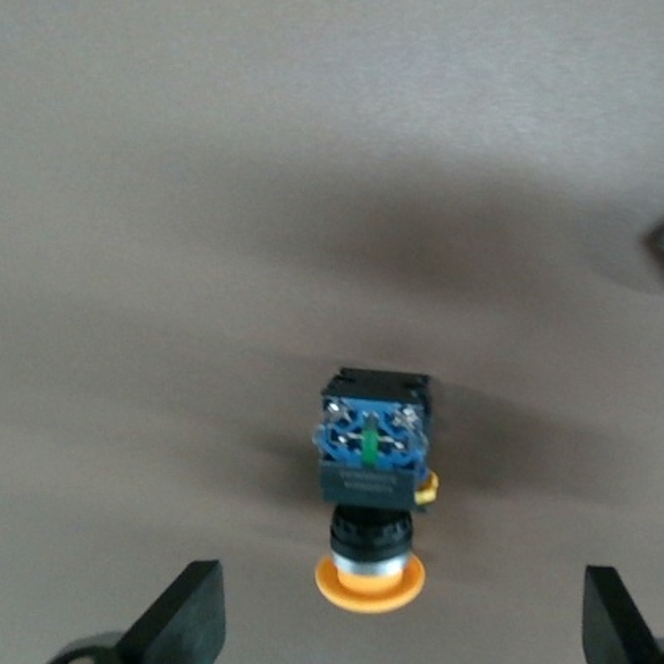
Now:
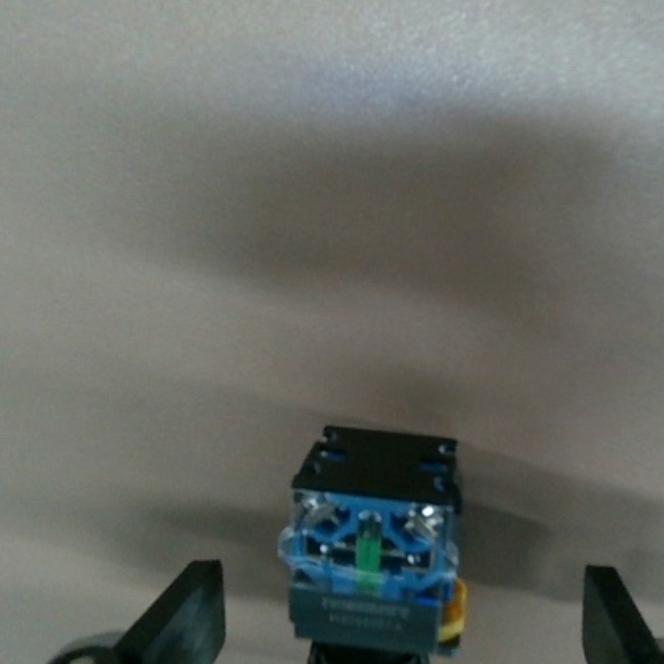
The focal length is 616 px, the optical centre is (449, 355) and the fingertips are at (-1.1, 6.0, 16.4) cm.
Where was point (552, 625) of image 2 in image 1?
[500, 516]
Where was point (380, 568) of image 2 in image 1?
[377, 450]
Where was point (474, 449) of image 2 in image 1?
[440, 382]
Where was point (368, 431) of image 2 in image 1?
[369, 368]
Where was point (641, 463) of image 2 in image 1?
[552, 391]
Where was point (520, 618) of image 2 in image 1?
[478, 510]
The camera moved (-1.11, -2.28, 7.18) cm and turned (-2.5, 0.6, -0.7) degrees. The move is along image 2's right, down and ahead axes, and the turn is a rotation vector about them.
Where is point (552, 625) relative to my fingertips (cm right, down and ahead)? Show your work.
Same point in image 1: (500, 516)
Lens distortion: small
Without the rotation = (500, 516) rotated by (2.5, -0.6, 0.7) degrees = (491, 488)
Shift in y = 488 - 625 = -137 px
Pixels from centre = 488 - 355 = 133 px
Depth = (focal length · move down - pixels from centre · move ahead) / shift = (616 · (-2.28) - 133 · 7.18) / (-137) = (-1404.48 - 954.94) / (-137) = -2359.42 / (-137) = 17.2 cm
Right of the camera = (x - centre x) · depth / focal length = (552 - 449) · 17.2 / 616 = 2.9 cm
Down from the camera = (y - centre y) · depth / focal length = (625 - 355) · 17.2 / 616 = 7.5 cm
Offset = (right, down, depth) - fingertips = (2.9, 7.5, 17.2) - (-1.1, 6.0, 16.4) = (4.0, 1.5, 0.8) cm
Would the fingertips close on that exact spot? maybe
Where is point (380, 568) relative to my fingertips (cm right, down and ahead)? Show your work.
Same point in image 1: (377, 450)
Lens distortion: small
Without the rotation = (377, 450) rotated by (2.5, -0.6, 0.7) degrees = (370, 422)
Shift in y = 422 - 568 = -146 px
Pixels from centre = 422 - 355 = 67 px
Depth = (focal length · move down - pixels from centre · move ahead) / shift = (616 · (-2.28) - 67 · 7.18) / (-146) = (-1404.48 - 481.06) / (-146) = -1885.54 / (-146) = 12.9 cm
Right of the camera = (x - centre x) · depth / focal length = (380 - 449) · 12.9 / 616 = -1.4 cm
Down from the camera = (y - centre y) · depth / focal length = (568 - 355) · 12.9 / 616 = 4.5 cm
Offset = (right, down, depth) - fingertips = (-1.4, 4.5, 12.9) - (-1.1, 6.0, 16.4) = (-0.3, -1.5, -3.5) cm
Would the fingertips close on that exact spot? no
